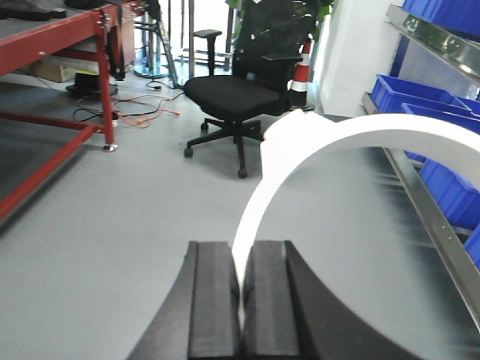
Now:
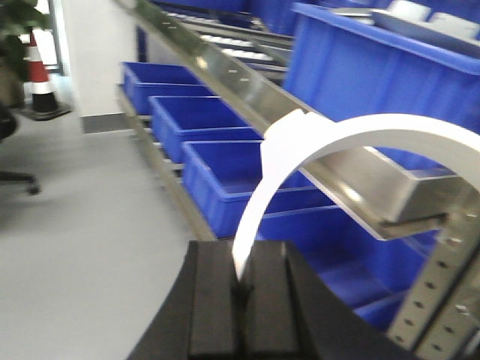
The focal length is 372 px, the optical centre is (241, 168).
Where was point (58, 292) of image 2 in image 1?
[120, 247]
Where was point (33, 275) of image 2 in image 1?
[99, 232]
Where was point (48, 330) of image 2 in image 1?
[112, 276]
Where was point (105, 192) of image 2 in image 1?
[158, 170]
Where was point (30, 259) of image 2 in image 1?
[96, 220]
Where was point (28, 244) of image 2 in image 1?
[94, 207]
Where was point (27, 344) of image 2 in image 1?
[95, 286]
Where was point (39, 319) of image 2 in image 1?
[105, 267]
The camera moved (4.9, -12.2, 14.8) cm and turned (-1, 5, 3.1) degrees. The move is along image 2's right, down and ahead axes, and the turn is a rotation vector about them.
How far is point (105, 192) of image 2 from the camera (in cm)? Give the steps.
Same point in image 1: (158, 170)
Lens distortion: small
Corrected for the turn = (158, 170) rotated by (1, -5, -3.1) degrees = (123, 169)
Shift in y = 169 - 192 = -23 px
Pixels from centre = 169 - 168 = 1 px
Depth = (focal length * move down - pixels from centre * move ahead) / shift = (372 * (-12.2) - 1 * 14.8) / (-23) = (-4538.4 - 14.8) / (-23) = -4553.2 / (-23) = 198.0 cm
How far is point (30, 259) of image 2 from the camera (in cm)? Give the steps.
Same point in image 1: (96, 220)
Lens distortion: small
Corrected for the turn = (96, 220) rotated by (1, -5, -3.1) degrees = (61, 224)
Shift in y = 224 - 259 = -35 px
Pixels from centre = 224 - 168 = 56 px
Depth = (focal length * move down - pixels from centre * move ahead) / shift = (372 * (-12.2) - 56 * 14.8) / (-35) = (-4538.4 - 828.8) / (-35) = -5367.2 / (-35) = 153.3 cm
